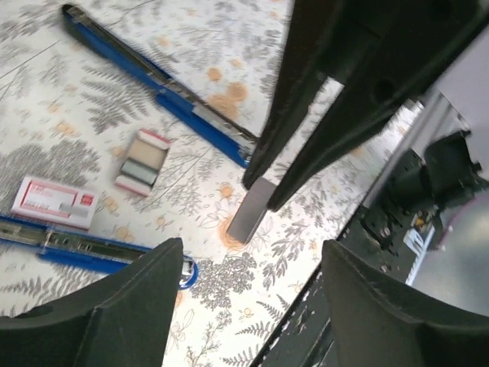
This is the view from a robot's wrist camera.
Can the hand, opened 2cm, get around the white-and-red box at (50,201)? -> No
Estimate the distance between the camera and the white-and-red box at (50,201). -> Approximately 33.4cm
